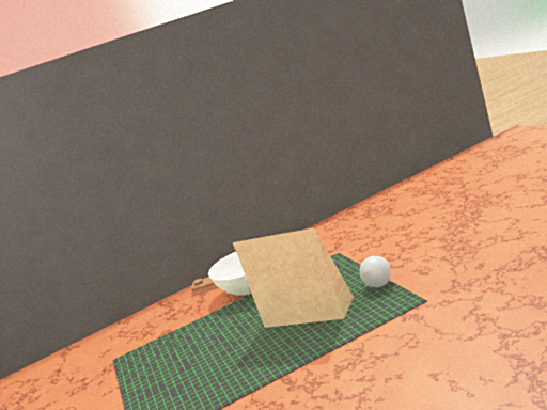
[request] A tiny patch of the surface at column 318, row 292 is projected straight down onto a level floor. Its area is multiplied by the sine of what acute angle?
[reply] 0°.
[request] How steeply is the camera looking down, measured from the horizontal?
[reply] 16°.
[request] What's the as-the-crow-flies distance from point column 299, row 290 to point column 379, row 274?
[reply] 147 mm.
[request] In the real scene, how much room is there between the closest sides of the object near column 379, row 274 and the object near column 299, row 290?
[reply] 30 mm.
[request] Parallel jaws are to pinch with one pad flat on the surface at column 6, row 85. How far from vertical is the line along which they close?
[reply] 90°.
